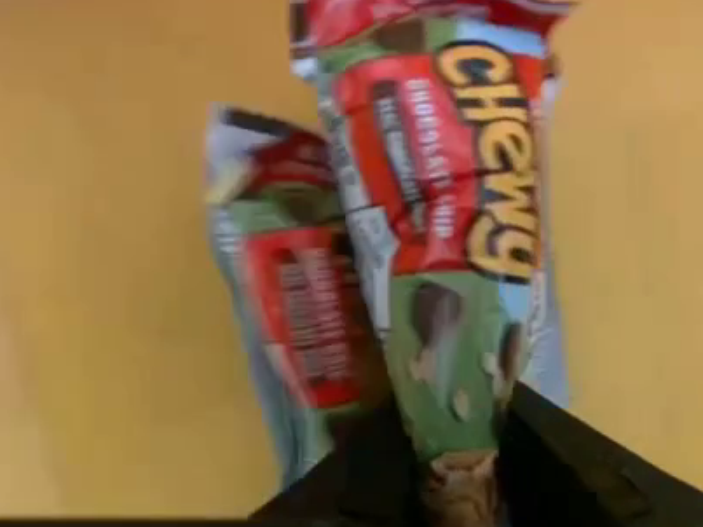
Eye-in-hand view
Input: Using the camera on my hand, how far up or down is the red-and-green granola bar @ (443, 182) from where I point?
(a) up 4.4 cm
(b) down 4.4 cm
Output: a
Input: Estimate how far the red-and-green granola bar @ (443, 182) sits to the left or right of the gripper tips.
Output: Left 0.5 cm.
